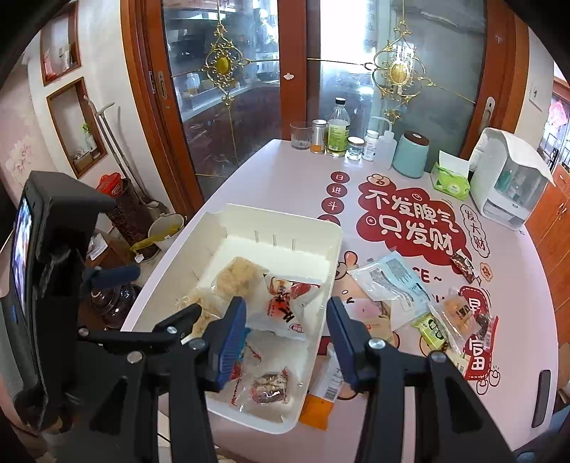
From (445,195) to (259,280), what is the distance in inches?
24.76

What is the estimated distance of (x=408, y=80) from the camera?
45.3cm

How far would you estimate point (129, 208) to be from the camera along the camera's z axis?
3.404ft

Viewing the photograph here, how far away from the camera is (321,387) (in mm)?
248

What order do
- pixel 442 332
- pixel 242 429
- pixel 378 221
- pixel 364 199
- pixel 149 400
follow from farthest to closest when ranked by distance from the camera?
1. pixel 364 199
2. pixel 378 221
3. pixel 442 332
4. pixel 242 429
5. pixel 149 400

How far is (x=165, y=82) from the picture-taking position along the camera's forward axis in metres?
0.686

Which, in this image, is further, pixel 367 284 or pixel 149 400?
pixel 367 284

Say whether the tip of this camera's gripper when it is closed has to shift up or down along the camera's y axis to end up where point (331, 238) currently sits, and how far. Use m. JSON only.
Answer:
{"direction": "up", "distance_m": 0.048}

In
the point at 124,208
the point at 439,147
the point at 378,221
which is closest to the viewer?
the point at 378,221

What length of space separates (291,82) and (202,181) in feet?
2.554

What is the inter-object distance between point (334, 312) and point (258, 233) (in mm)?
328

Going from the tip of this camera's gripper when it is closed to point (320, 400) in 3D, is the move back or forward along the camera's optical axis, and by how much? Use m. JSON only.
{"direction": "forward", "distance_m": 0.106}

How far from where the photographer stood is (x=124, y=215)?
103.2cm

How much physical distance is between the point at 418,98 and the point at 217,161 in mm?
937

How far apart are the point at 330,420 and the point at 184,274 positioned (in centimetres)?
32.4

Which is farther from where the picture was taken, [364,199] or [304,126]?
[304,126]

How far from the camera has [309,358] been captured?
267 millimetres

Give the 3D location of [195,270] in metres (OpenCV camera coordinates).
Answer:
(-0.163, 0.045, 0.366)

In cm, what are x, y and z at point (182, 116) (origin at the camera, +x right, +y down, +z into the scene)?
(-50.8, -63.3, 84.5)

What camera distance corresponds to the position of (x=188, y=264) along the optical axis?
34.5cm

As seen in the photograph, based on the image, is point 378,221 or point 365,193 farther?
point 365,193

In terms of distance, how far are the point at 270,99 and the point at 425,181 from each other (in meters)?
0.632

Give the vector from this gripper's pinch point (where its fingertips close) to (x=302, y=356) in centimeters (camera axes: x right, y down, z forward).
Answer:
(2.3, 12.6, 16.0)

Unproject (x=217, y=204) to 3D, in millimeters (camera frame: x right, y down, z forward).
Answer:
(-171, -103, 523)

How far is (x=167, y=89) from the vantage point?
72.0 cm

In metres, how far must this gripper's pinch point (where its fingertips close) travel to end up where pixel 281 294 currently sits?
0.170

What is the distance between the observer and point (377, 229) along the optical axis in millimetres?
456
